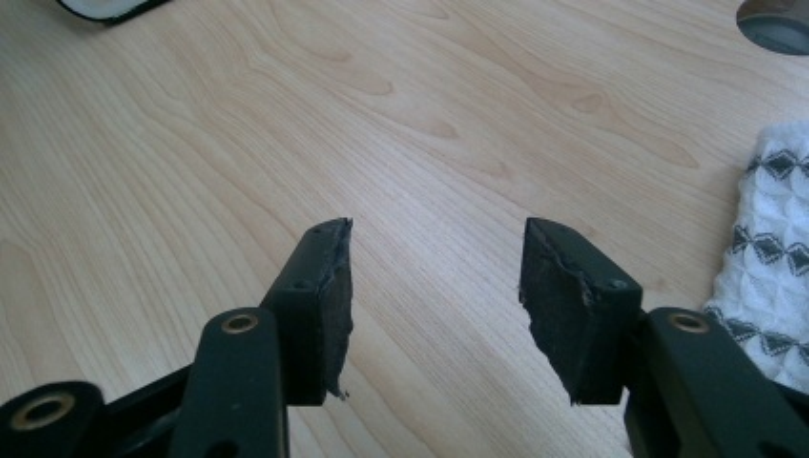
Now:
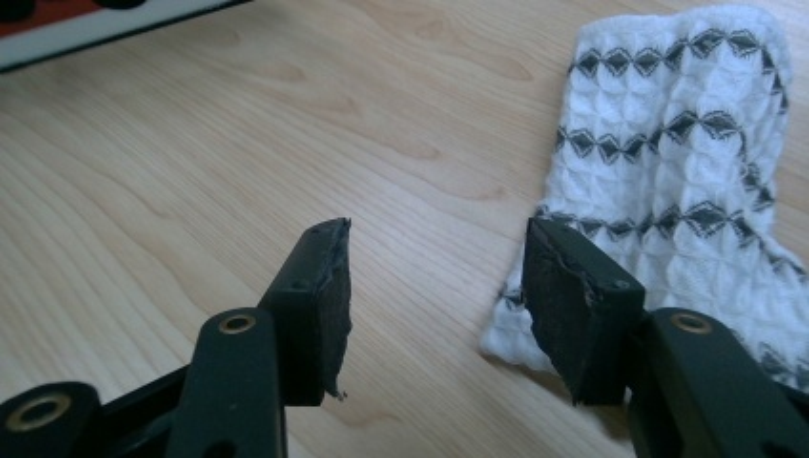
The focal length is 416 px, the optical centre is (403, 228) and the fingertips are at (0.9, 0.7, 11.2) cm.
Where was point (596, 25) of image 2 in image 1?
[792, 126]
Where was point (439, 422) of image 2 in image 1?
out of view
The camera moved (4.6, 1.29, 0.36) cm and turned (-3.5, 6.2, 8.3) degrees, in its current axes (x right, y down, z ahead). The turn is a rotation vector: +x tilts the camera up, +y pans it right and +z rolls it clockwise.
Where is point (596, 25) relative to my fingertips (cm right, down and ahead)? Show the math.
Same point in image 1: (792, 126)
Lens distortion: small
Corrected for the turn = (792, 126) rotated by (3.5, -6.2, -8.3) degrees = (703, 60)
Parallax in x = 703 − 596 = 107 px
Pixels from centre = 703 − 403 = 300 px
Depth = (focal length × move right − pixels from centre × move ahead) ÷ parallax = (416 × 4.6 − 300 × 0.36) ÷ 107 = (1913.6 − 108) ÷ 107 = 1805.6 ÷ 107 = 16.9 cm
Right of the camera = (x − centre x) × depth ÷ focal length = (596 − 403) × 16.9 ÷ 416 = 7.8 cm
Down from the camera = (y − centre y) × depth ÷ focal length = (25 − 228) × 16.9 ÷ 416 = -8.2 cm
From the fingertips = (right, down, depth) − fingertips = (7.8, -8.2, 16.9) − (0.9, 0.7, 11.2) = (6.9, -8.9, 5.7) cm
Would closing now pinch that exact spot? no
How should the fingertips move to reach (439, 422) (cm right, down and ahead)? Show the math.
Same point in image 1: out of view, so can't triangulate
Depth ≈ 14.5 cm
Right of the camera = (x − centre x) × depth ÷ focal length = (439 − 403) × 14.5 ÷ 416 = 1.3 cm
Down from the camera = (y − centre y) × depth ÷ focal length = (422 − 228) × 14.5 ÷ 416 = 6.8 cm
From the fingertips = (right, down, depth) − fingertips = (1.3, 6.8, 14.5) − (0.9, 0.7, 11.2) = (0.4, 6.1, 3.3) cm
Would closing now pinch that exact spot? no
